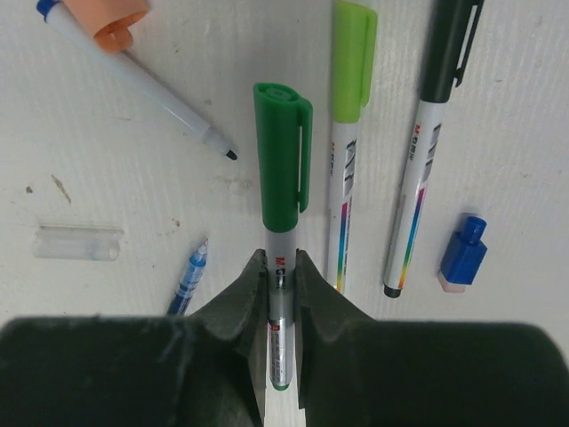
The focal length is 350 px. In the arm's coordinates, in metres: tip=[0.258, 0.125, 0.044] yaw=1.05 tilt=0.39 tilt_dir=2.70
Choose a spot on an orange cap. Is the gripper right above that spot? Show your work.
Orange cap: at (105, 20)
Spot straight below the gripper: (282, 256)
Error right in the picture ≈ -0.057 m
Error up in the picture ≈ 0.089 m
Picture right, in the arm's axes = (cos(yaw), sin(yaw)) = (cos(1.05), sin(1.05)) = (0.498, 0.867)
Picture up, in the arm's axes = (-sin(yaw), cos(yaw)) = (-0.867, 0.498)
Move = error right × picture right + error up × picture up = -0.057 × (0.498, 0.867) + 0.089 × (-0.867, 0.498) = (-0.106, -0.005) m
Goal = tip + move = (0.258, 0.125) + (-0.106, -0.005) = (0.152, 0.120) m
Distance to move = √((-0.106)² + (-0.005)²) = 0.106 m
Lined up (within 0.02 m)? 0.106 ≥ 0.02, so no
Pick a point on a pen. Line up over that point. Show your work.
Pen: at (453, 13)
Spot straight below the gripper: (282, 256)
Error right in the picture ≈ 0.058 m
Error up in the picture ≈ 0.092 m
Picture right, in the arm's axes = (cos(yaw), sin(yaw)) = (cos(1.05), sin(1.05)) = (0.498, 0.867)
Picture up, in the arm's axes = (-sin(yaw), cos(yaw)) = (-0.867, 0.498)
Move = error right × picture right + error up × picture up = 0.058 × (0.498, 0.867) + 0.092 × (-0.867, 0.498) = (-0.051, 0.096) m
Goal = tip + move = (0.258, 0.125) + (-0.051, 0.096) = (0.207, 0.221) m
Distance to move = √((-0.051)² + 0.096²) = 0.109 m
Already lined up (within 0.02 m)? 0.109 ≥ 0.02, so no
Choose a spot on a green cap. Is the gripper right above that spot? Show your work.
Green cap: at (281, 111)
Spot straight below the gripper: (282, 256)
Error right in the picture ≈ 0.001 m
Error up in the picture ≈ 0.070 m
Picture right, in the arm's axes = (cos(yaw), sin(yaw)) = (cos(1.05), sin(1.05)) = (0.498, 0.867)
Picture up, in the arm's axes = (-sin(yaw), cos(yaw)) = (-0.867, 0.498)
Move = error right × picture right + error up × picture up = 0.001 × (0.498, 0.867) + 0.070 × (-0.867, 0.498) = (-0.060, 0.036) m
Goal = tip + move = (0.258, 0.125) + (-0.060, 0.036) = (0.198, 0.161) m
Distance to move = √((-0.060)² + 0.036²) = 0.070 m
Lined up (within 0.02 m)? 0.070 ≥ 0.02, so no
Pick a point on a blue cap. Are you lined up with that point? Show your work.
Blue cap: at (465, 253)
Spot straight below the gripper: (282, 256)
Error right in the picture ≈ 0.085 m
Error up in the picture ≈ -0.005 m
Picture right, in the arm's axes = (cos(yaw), sin(yaw)) = (cos(1.05), sin(1.05)) = (0.498, 0.867)
Picture up, in the arm's axes = (-sin(yaw), cos(yaw)) = (-0.867, 0.498)
Move = error right × picture right + error up × picture up = 0.085 × (0.498, 0.867) + (-0.005) × (-0.867, 0.498) = (0.047, 0.071) m
Goal = tip + move = (0.258, 0.125) + (0.047, 0.071) = (0.305, 0.196) m
Distance to move = √(0.047² + 0.071²) = 0.085 m
Lined up (within 0.02 m)? 0.085 ≥ 0.02, so no
